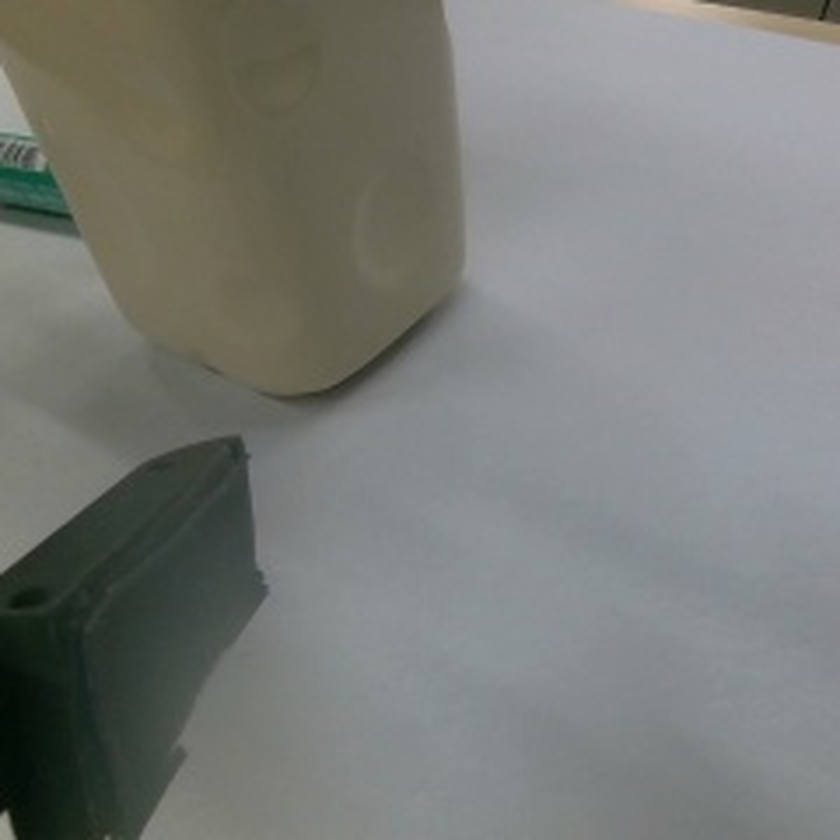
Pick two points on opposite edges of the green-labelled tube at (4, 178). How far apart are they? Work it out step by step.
Actual size ≈ 2.4 cm
Edge pixels: (0, 203), (13, 134)
Size in the image = sqrt((13 - 0)^2 + (203 - 134)^2) = 70 px
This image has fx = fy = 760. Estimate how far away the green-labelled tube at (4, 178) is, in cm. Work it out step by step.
Distance = focal length * actual size / size in the image = 760 * 2.4 / 70 = 26.1 cm
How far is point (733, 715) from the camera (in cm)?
13.6
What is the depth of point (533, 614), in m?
0.152
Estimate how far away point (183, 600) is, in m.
0.078
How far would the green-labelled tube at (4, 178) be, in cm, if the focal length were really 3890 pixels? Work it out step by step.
Distance = focal length * actual size / size in the image = 3890 * 2.4 / 70 = 133.4 cm
